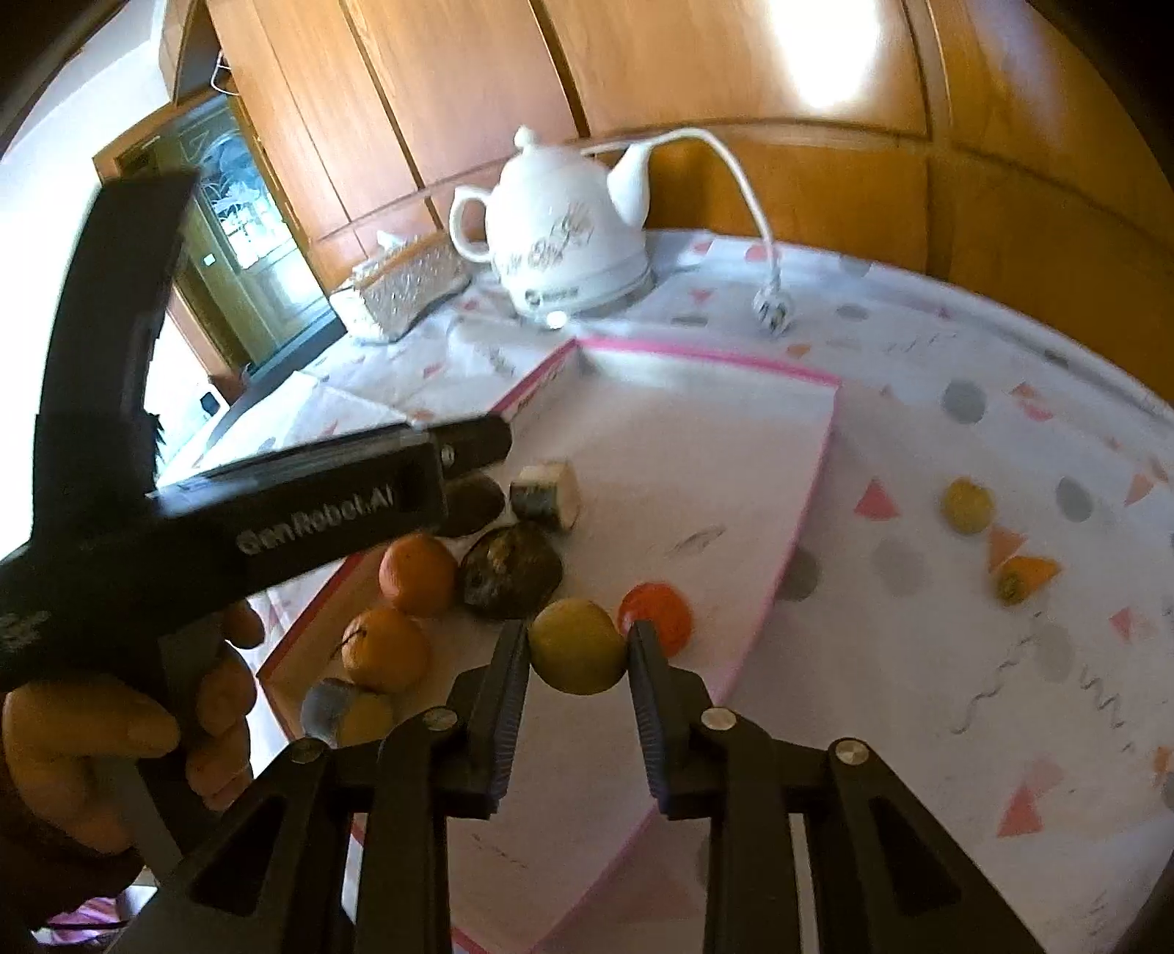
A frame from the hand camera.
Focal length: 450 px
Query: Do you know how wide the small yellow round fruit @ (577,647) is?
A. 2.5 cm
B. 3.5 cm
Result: A
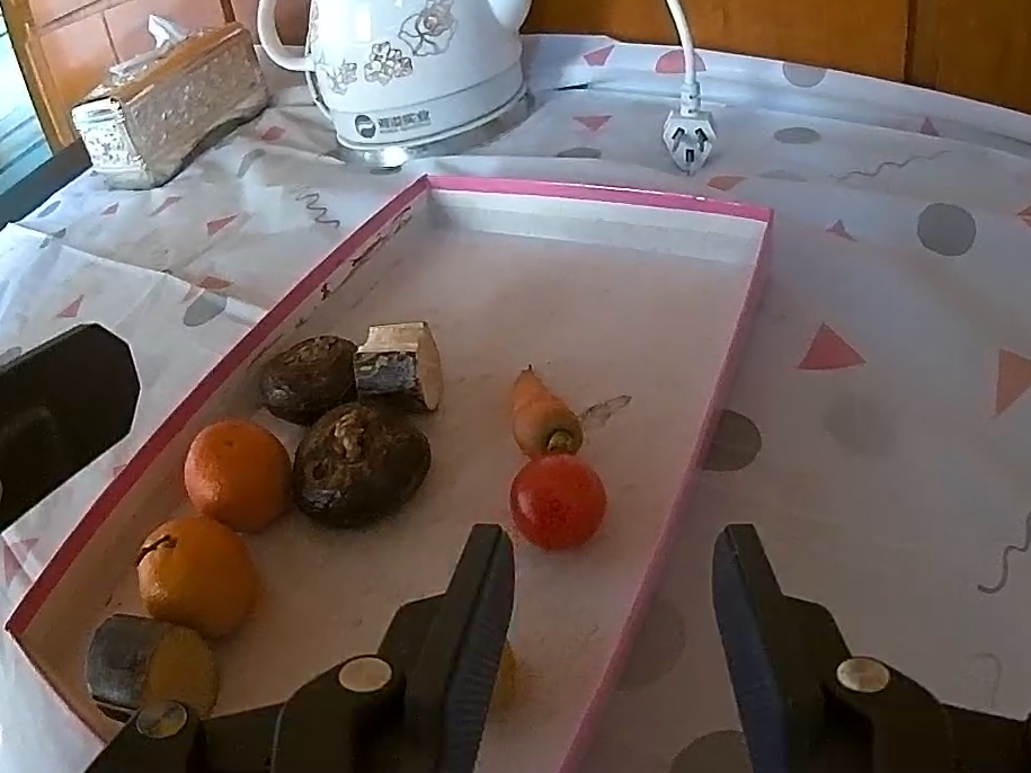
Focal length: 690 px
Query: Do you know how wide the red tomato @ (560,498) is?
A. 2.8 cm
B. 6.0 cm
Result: A
